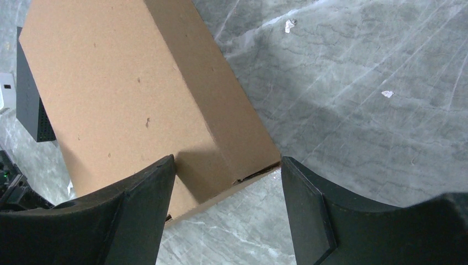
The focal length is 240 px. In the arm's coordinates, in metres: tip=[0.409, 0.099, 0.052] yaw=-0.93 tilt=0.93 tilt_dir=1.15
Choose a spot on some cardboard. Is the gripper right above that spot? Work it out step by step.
Cardboard: pixel (145, 100)
Spot straight below the gripper: (229, 161)
Offset right in the image: about -0.050 m
Offset up in the image: about 0.038 m
Image right, in the arm's axes = (cos(yaw), sin(yaw)) = (cos(-0.93), sin(-0.93)) = (0.598, -0.802)
Image up, in the arm's axes = (-sin(yaw), cos(yaw)) = (0.802, 0.598)
Move = offset right * image right + offset up * image up = -0.050 * (0.598, -0.802) + 0.038 * (0.802, 0.598) = (0.001, 0.063) m
New position = tip + move = (0.409, 0.099) + (0.001, 0.063) = (0.410, 0.162) m
Length of the move = sqrt(0.001^2 + 0.063^2) = 0.063 m
Lined up (within 0.02 m)? 0.063 >= 0.02, so no
